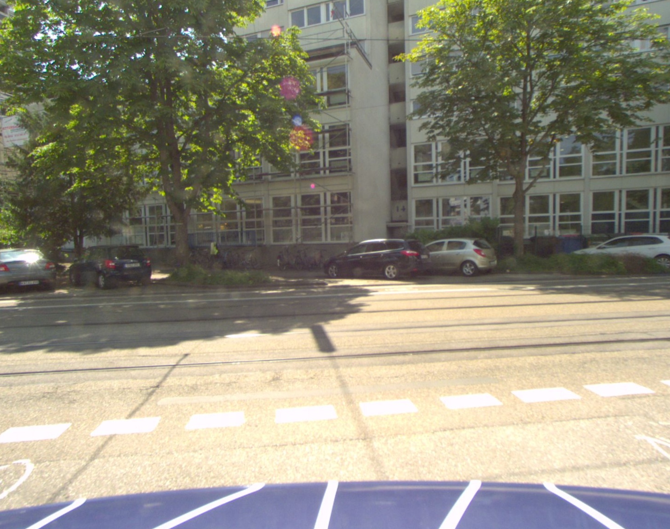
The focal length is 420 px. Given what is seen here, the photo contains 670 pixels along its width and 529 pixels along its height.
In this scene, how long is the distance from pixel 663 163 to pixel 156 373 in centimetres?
3538

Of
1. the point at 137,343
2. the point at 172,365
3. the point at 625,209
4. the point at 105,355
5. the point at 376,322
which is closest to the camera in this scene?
the point at 172,365

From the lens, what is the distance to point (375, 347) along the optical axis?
6.10 m

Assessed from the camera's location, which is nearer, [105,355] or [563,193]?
[105,355]

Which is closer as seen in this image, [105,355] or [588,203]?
[105,355]

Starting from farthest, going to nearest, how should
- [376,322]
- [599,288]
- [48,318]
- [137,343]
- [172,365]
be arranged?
[599,288] > [48,318] > [376,322] > [137,343] > [172,365]

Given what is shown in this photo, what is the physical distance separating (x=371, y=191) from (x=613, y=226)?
13.0 metres

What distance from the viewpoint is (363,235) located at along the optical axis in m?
23.7

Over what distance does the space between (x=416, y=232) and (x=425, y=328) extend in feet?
67.9

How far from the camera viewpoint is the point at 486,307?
9.16 meters

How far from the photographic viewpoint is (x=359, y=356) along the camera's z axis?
5.61 meters

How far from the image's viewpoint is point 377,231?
26900mm

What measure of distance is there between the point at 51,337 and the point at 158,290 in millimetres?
7335

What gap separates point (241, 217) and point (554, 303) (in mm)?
19846

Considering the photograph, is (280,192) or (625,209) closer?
(280,192)

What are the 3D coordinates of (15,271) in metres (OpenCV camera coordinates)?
(-9.98, 0.24, 13.15)

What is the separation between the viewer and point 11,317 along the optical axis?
9.84 m

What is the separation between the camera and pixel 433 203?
93.6 feet

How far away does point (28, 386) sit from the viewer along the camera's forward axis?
4.71 m

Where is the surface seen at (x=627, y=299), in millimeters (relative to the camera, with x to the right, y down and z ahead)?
(6708, 804, 9655)

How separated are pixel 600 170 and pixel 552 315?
2783cm

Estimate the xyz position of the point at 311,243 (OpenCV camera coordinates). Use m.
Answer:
(-1.34, -1.18, 24.24)

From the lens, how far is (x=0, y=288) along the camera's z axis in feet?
42.3
